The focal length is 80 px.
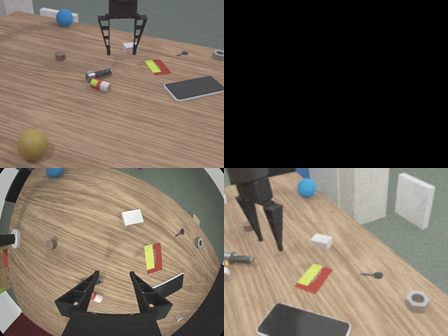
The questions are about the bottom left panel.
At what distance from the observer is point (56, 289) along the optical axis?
0.809ft

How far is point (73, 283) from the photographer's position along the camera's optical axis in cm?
24.0

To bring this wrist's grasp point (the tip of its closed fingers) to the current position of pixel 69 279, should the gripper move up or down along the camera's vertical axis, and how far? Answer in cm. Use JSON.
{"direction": "down", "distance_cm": 4.2}

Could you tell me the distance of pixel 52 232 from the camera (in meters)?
0.210

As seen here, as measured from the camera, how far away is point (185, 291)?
25.7 centimetres

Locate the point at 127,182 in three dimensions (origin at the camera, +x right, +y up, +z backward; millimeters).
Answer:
(44, 201, -186)

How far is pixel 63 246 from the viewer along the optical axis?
219 millimetres

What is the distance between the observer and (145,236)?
0.215 metres

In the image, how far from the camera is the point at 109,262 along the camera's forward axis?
227mm

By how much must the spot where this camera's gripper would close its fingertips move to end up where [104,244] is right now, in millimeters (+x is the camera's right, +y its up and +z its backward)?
(-25, 65, -41)

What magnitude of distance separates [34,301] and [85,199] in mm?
559

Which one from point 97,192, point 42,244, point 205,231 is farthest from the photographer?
point 205,231

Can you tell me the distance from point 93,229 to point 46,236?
165mm

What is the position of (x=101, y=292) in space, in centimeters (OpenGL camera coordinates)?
(-3.2, -12.7, -24.5)

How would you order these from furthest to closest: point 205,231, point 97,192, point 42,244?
point 205,231, point 42,244, point 97,192

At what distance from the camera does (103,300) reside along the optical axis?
25.2cm

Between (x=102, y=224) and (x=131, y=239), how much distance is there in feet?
0.278

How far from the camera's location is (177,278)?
0.761ft

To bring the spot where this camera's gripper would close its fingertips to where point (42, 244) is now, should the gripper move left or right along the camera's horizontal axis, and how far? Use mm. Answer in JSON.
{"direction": "left", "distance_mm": 239}

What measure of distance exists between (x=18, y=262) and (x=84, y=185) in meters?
0.458

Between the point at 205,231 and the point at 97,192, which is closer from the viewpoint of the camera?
the point at 97,192

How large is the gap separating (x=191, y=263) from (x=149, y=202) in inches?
11.14

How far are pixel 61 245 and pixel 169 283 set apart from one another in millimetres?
371

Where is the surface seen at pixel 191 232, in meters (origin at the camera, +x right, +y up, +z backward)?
(0.297, 0.072, -0.210)

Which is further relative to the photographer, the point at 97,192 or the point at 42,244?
the point at 42,244

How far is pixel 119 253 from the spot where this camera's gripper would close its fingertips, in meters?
0.063
